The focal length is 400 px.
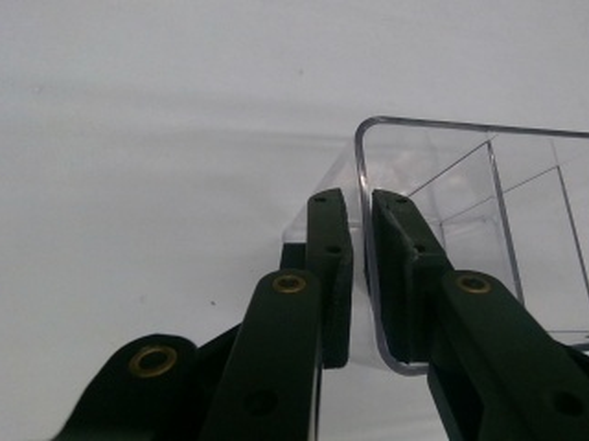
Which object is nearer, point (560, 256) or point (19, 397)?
point (19, 397)

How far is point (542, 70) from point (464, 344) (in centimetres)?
27.0

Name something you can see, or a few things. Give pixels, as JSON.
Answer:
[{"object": "wall", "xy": [363, 276]}]

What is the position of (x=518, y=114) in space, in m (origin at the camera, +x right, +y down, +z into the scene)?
(0.143, -0.068, 0.242)

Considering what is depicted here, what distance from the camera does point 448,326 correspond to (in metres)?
0.07

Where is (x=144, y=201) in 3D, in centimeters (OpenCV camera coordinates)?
(-6.6, -0.9, 18.5)

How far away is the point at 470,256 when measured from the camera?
8.20 inches

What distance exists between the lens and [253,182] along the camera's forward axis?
197 mm

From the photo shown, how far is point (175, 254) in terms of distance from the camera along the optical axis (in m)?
0.18

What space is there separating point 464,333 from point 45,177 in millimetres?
182

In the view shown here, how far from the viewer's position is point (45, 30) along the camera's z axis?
0.20 metres

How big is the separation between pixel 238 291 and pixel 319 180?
0.222 feet

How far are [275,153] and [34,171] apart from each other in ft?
0.34

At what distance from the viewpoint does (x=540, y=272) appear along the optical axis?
0.21 meters

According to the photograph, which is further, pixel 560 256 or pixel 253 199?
pixel 560 256

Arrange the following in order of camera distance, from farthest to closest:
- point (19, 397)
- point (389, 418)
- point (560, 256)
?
1. point (560, 256)
2. point (389, 418)
3. point (19, 397)

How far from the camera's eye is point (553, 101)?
0.25 m

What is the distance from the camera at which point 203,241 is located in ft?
0.61
